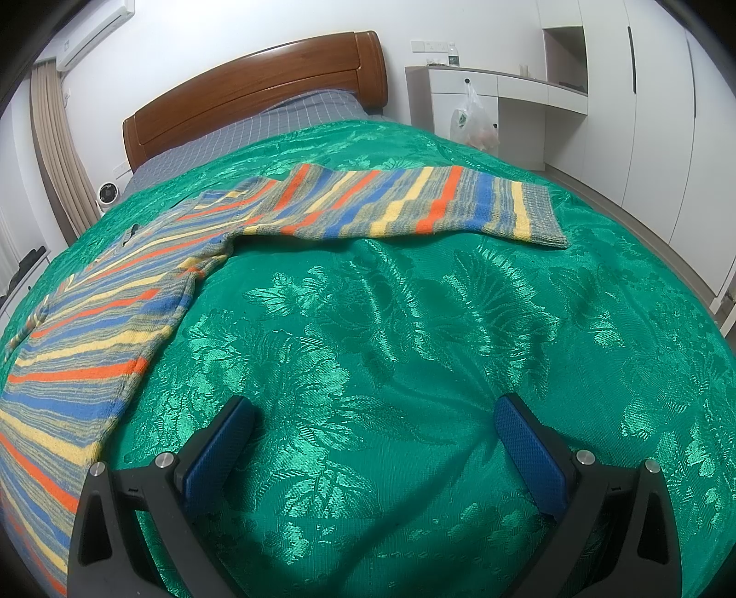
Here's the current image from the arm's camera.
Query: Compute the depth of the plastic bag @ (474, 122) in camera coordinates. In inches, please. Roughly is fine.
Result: 45 inches
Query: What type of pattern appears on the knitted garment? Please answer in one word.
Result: Stripes
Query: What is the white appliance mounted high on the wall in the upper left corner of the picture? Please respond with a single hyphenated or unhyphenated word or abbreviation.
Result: AC
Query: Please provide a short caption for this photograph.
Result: Knitted garment laid on a bed
